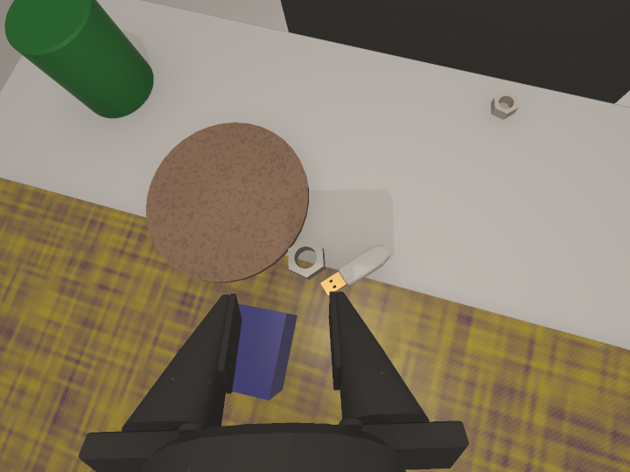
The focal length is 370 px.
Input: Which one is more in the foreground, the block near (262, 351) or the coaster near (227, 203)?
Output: block
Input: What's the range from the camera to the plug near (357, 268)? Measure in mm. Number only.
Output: 198
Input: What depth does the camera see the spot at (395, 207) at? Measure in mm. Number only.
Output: 218
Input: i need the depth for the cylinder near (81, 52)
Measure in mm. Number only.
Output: 205
